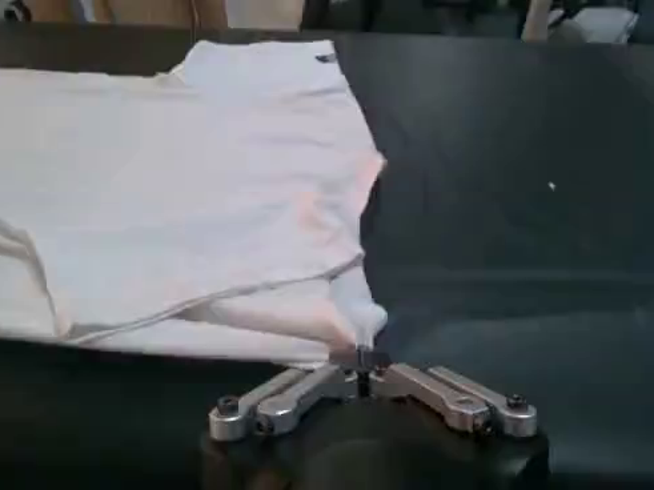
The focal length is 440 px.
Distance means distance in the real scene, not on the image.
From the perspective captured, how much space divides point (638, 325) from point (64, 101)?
21.82 inches

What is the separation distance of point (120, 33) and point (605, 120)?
2.150 ft

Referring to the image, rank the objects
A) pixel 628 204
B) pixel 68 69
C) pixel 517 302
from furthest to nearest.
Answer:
pixel 68 69
pixel 628 204
pixel 517 302

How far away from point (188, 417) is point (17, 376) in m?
0.105

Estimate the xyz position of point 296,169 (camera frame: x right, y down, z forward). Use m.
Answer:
(-0.026, -0.064, 0.374)

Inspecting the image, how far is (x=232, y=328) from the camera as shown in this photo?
0.246m

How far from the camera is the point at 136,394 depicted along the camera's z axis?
0.234 meters

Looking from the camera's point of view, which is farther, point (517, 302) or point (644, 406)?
point (517, 302)

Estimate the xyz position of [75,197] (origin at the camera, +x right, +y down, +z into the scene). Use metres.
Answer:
(-0.198, -0.037, 0.344)

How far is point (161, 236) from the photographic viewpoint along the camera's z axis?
30.7 cm

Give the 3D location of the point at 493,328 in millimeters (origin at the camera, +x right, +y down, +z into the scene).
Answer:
(102, 51, 264)

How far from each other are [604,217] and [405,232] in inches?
6.45

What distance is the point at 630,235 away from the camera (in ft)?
1.069

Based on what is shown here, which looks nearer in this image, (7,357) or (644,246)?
(7,357)

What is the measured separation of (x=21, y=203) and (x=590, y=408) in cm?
41.1

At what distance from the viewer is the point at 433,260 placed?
1.004 feet

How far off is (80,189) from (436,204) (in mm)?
287

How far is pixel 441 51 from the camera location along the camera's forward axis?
582 millimetres

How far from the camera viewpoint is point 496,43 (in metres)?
0.603

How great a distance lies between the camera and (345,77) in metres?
0.521

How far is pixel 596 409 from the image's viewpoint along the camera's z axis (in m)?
0.225

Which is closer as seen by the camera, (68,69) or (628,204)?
(628,204)

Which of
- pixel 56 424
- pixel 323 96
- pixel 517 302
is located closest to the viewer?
pixel 56 424
